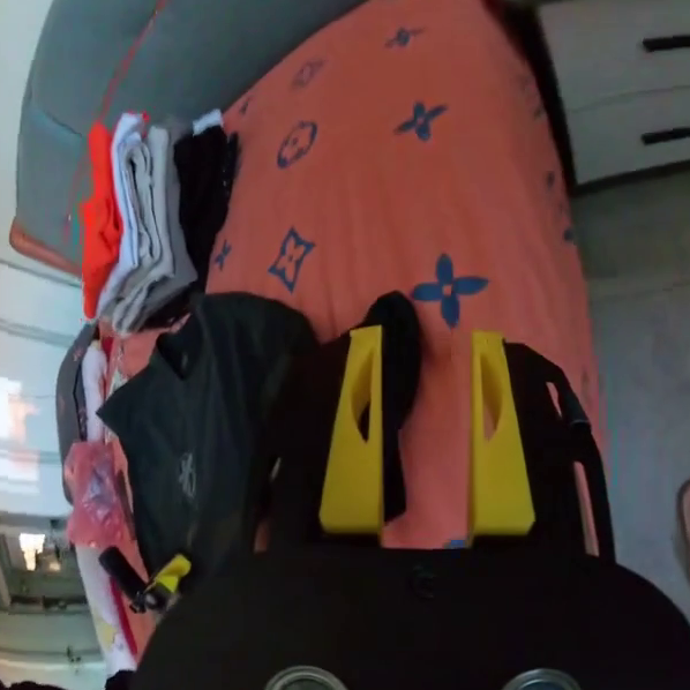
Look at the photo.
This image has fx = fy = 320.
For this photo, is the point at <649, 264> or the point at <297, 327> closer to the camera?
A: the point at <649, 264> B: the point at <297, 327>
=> B: the point at <297, 327>
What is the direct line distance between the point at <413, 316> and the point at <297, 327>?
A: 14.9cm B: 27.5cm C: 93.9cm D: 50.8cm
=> A: 14.9cm
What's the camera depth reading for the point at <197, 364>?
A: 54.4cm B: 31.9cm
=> A: 54.4cm
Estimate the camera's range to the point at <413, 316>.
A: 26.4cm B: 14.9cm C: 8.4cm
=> A: 26.4cm
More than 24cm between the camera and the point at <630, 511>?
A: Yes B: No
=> A: Yes
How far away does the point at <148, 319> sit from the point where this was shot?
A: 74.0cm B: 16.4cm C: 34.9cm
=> A: 74.0cm
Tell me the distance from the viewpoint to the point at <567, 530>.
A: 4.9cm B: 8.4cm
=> A: 4.9cm
